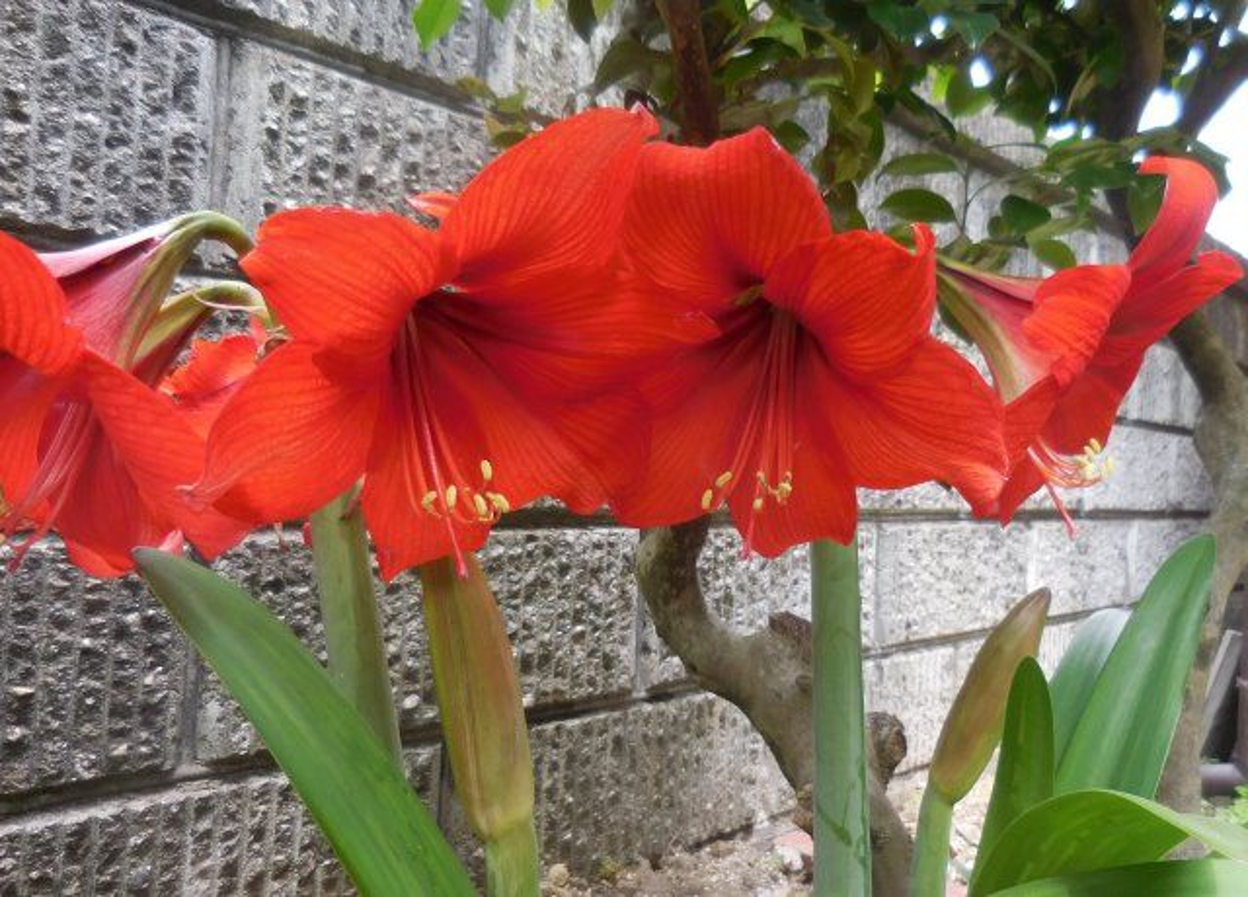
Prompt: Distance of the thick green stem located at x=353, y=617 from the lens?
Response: about 0.569 m

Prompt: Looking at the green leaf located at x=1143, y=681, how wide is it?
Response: about 0.044 m

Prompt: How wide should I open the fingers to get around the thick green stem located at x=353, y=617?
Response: about 0.020 m

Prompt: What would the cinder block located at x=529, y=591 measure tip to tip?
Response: about 0.344 m

